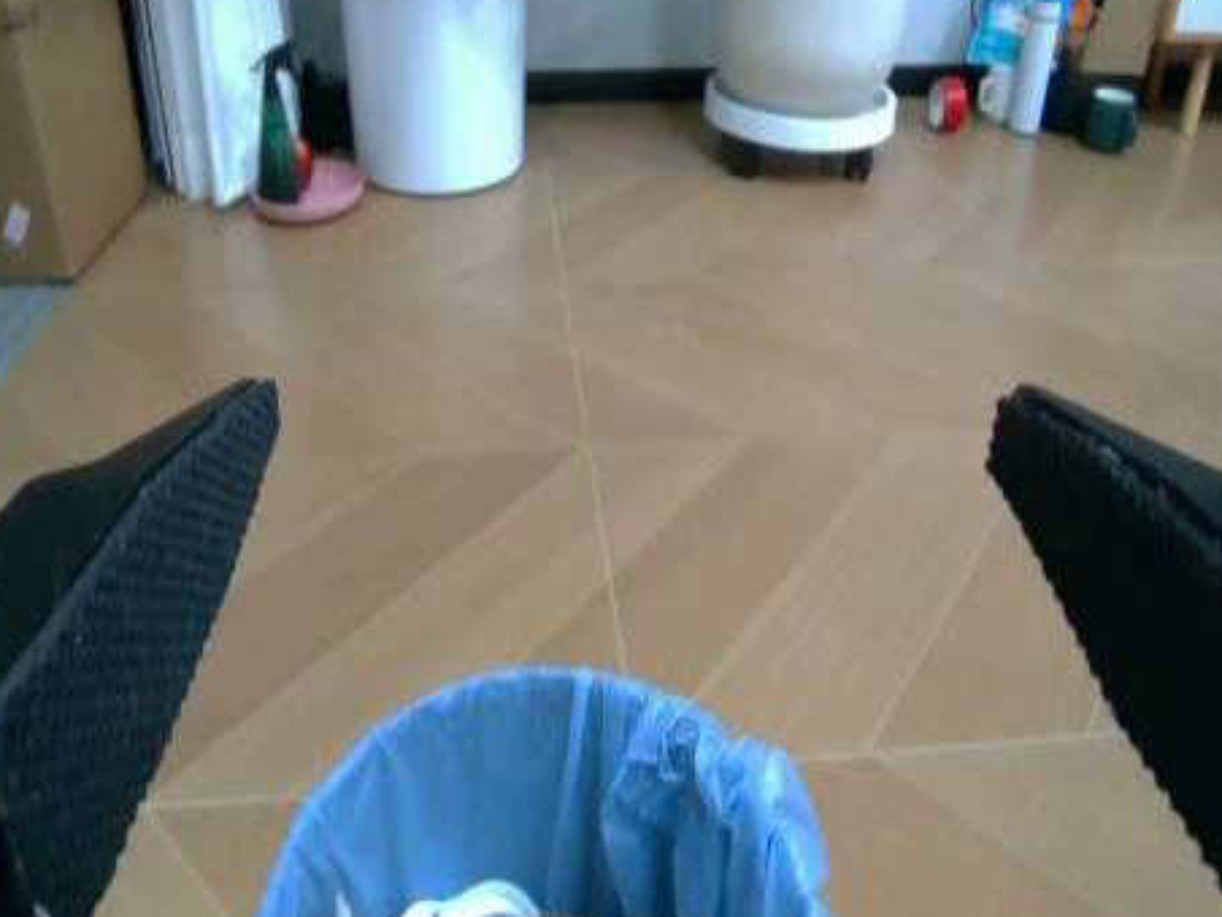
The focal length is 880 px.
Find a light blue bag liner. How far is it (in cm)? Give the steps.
Location: (590, 791)
Edge pixels: (294, 825), (816, 821)
Size in pixels = √((816 − 294)² + (825 − 821)²) = 522 px
Actual size ≈ 26.5 cm
Distance from the camera = focal length × actual size ÷ size in pixels = 880 × 26.5 ÷ 522 = 44.7 cm
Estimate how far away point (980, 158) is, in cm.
189.3
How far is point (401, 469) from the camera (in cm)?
105.9
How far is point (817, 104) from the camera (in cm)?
170.1
